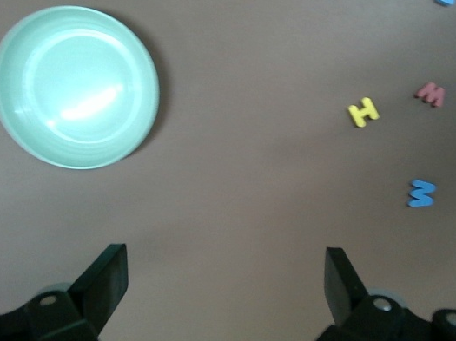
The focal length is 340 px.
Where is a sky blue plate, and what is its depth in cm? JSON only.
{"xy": [74, 80], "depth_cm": 43.0}
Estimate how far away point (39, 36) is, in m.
0.41
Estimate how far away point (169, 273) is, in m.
0.48
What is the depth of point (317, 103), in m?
0.45
